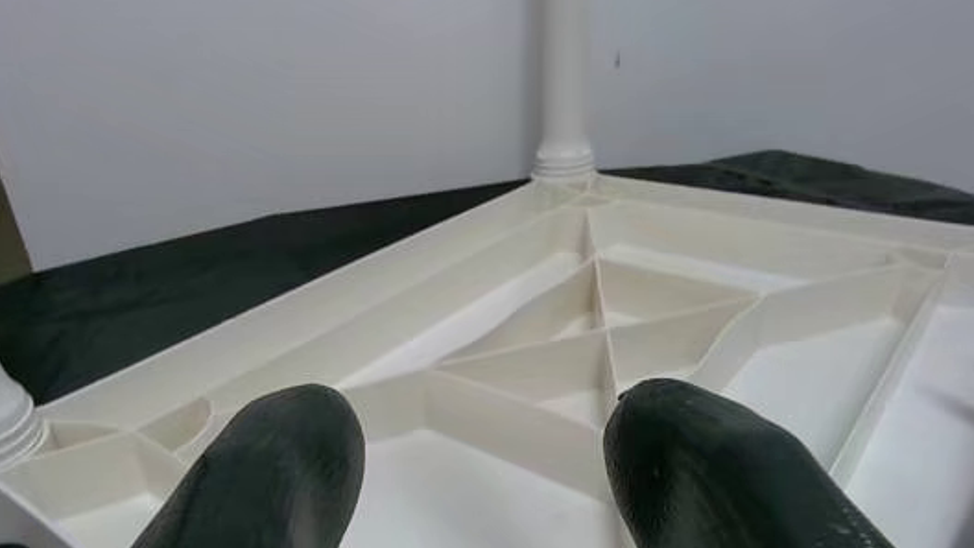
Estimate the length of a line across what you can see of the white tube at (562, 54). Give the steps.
True size ≈ 3.5 cm
Edges: (543, 54), (589, 54)
Size in the image = 589 - 543 = 46 px
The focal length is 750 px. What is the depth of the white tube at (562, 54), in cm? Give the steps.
Distance from the camera = focal length × true size / size in the image = 750 × 3.5 / 46 = 57.1 cm
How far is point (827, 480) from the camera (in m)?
0.072
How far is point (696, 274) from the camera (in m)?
0.457
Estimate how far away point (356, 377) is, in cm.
37.6
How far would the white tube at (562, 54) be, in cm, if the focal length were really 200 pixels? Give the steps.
Distance from the camera = focal length × true size / size in the image = 200 × 3.5 / 46 = 15.2 cm
